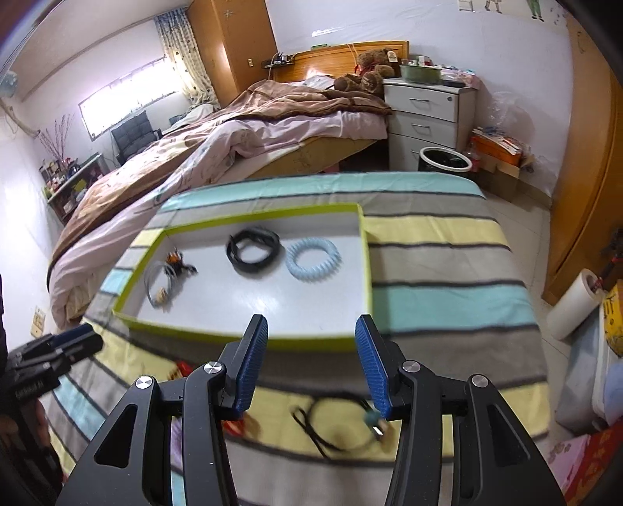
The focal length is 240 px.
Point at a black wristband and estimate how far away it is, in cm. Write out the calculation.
Location: (260, 236)
Edges: (231, 262), (277, 235)
Span in the image = sqrt((277 - 231)**2 + (262 - 235)**2) = 53 px
Actual span ~ 5.8 cm
Depth = focal length * actual span / span in the image = 240 * 5.8 / 53 = 26.3 cm
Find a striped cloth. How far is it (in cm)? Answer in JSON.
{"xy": [451, 294], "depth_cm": 18.7}
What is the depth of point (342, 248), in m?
0.250
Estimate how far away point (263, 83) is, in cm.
172.6
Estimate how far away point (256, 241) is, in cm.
28.3
